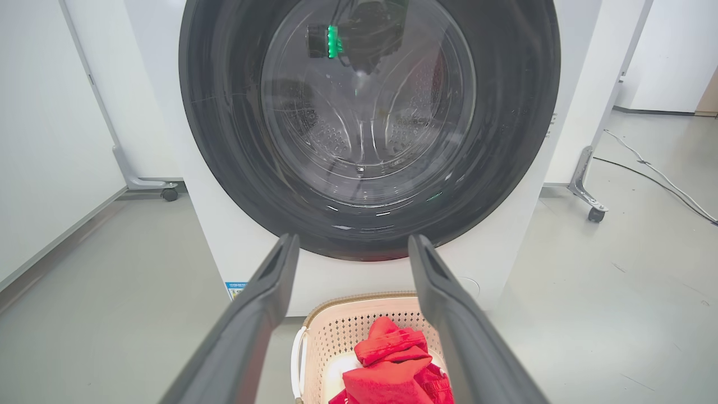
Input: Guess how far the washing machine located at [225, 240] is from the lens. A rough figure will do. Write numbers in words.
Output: Fifty-one centimetres
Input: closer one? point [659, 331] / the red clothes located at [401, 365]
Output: The red clothes located at [401, 365]
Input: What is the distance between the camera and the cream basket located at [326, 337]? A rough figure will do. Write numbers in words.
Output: Fifty-one centimetres
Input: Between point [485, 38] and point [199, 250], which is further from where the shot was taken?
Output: Point [199, 250]
